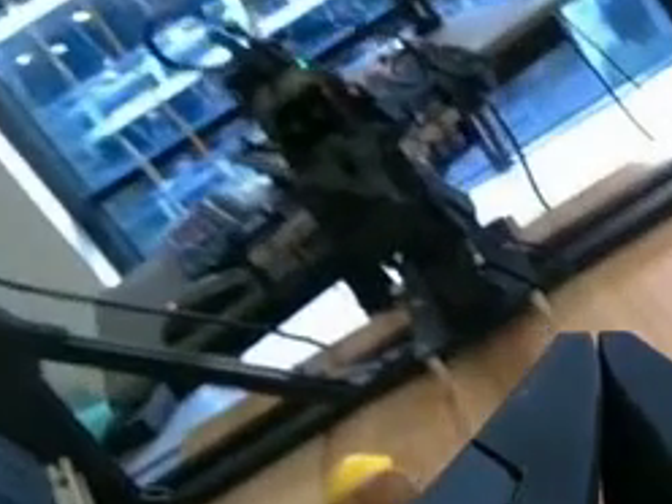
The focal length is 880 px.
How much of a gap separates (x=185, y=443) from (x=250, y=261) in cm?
28.3

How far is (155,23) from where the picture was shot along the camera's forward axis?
12.060 ft

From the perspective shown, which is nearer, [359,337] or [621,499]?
[621,499]

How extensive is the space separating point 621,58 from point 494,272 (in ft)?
10.58

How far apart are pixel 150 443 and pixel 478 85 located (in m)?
0.50

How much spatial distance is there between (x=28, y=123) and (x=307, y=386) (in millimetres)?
3338

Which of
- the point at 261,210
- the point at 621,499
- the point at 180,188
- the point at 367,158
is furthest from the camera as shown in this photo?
the point at 180,188

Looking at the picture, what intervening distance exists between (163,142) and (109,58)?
38.9 centimetres

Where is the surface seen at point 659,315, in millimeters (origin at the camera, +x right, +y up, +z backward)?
(243, -49, -632)

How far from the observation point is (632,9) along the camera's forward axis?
3.60 meters

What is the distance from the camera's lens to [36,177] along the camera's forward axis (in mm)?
3858

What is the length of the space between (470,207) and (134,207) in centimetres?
331.7

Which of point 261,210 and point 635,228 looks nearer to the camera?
point 635,228

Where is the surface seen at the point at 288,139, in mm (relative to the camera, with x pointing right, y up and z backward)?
(-31, 81, -652)

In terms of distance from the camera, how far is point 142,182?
3.91 metres

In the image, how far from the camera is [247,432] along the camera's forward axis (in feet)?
2.87

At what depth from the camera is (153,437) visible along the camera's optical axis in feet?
3.20

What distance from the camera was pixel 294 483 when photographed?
772 millimetres

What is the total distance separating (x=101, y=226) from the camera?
3.98 metres

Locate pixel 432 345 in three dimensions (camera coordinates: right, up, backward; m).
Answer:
(0.087, -0.083, -0.782)

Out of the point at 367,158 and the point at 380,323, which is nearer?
the point at 367,158

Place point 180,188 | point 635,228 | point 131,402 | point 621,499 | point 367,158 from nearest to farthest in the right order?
point 621,499 → point 367,158 → point 635,228 → point 131,402 → point 180,188

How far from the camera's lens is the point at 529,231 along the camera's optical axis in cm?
87.8
